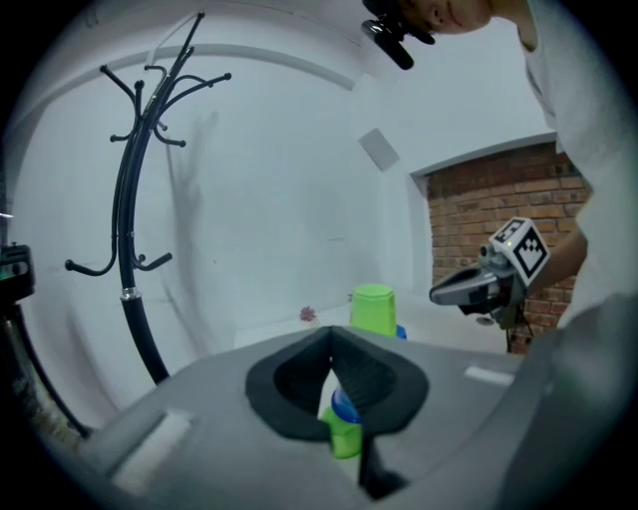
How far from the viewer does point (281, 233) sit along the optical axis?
54.3 centimetres

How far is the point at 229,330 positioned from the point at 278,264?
0.298m

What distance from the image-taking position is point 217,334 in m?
0.424

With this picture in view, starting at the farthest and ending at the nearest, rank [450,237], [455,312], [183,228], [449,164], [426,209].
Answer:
[426,209] > [450,237] > [449,164] > [455,312] > [183,228]

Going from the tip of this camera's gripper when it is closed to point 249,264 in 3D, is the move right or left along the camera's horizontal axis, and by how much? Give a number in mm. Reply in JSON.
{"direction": "left", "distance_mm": 265}

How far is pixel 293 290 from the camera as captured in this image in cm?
56.4

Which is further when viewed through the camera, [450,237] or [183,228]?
[450,237]

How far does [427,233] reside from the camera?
30.32 inches

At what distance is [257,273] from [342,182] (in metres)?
0.546

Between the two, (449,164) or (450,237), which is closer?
(449,164)

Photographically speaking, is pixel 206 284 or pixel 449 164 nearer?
pixel 206 284

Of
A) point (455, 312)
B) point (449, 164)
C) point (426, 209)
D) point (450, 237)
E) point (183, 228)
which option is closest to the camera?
point (183, 228)

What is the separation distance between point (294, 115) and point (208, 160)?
44.2 cm

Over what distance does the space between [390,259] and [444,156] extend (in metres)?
0.598

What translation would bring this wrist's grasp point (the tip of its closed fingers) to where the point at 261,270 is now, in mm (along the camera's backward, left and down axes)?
(-397, 228, 8)

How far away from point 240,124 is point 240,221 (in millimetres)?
410

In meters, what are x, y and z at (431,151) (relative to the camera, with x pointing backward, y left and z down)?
(-0.562, -0.524, -0.497)

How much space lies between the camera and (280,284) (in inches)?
21.24

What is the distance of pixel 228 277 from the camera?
45.3 cm

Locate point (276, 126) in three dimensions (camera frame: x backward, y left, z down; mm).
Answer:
(-514, 202, -543)

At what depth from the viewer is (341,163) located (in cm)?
67.2

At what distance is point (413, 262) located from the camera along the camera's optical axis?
70.2 centimetres

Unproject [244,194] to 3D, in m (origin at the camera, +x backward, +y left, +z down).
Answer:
(-0.475, 0.279, -0.206)

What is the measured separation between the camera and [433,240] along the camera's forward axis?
76.4cm

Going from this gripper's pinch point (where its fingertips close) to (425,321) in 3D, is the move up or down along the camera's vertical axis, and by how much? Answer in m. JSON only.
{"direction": "down", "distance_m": 0.181}

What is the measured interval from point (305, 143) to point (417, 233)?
70.4 centimetres

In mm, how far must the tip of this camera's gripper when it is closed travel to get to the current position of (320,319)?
480
